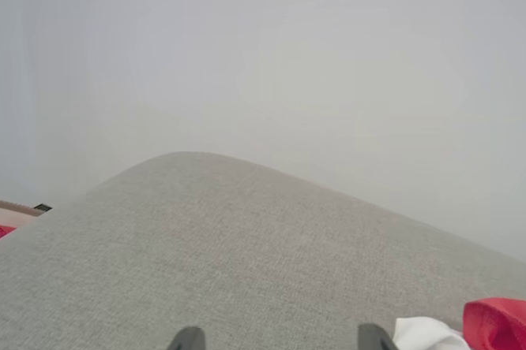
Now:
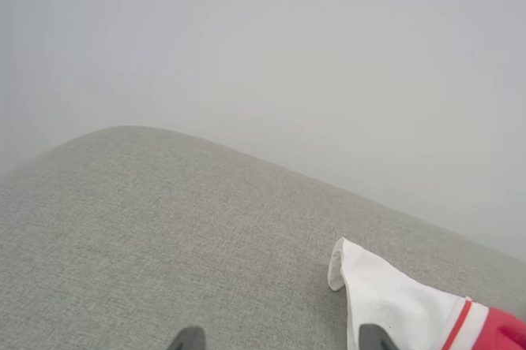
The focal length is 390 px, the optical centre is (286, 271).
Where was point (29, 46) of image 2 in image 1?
[93, 78]
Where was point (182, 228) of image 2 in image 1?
[245, 246]
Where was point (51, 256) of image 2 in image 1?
[133, 270]
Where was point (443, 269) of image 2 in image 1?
[493, 287]
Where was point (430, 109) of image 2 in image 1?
[472, 131]
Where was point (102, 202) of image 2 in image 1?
[172, 222]
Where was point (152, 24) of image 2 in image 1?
[207, 57]
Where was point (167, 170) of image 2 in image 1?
[227, 192]
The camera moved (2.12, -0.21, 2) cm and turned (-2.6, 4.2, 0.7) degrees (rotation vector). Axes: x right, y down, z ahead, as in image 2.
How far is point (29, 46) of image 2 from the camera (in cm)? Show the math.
Same point in image 1: (93, 78)
Lens distortion: too large to triangulate
Estimated depth: about 55.7 cm
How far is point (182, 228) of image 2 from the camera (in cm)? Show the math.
Same point in image 1: (245, 246)
Lens distortion: small
Corrected for the turn = (245, 246) rotated by (2.6, -4.2, -0.7) degrees = (215, 228)
Shift in x = 215 - 182 = 33 px
Pixels from centre = 215 - 286 = -71 px
Depth = (focal length * move right - pixels from centre * move ahead) / shift = (390 * 2.12 - (-71) * 2) / 33 = (826.8 - (-142)) / 33 = 968.8 / 33 = 29.4 cm
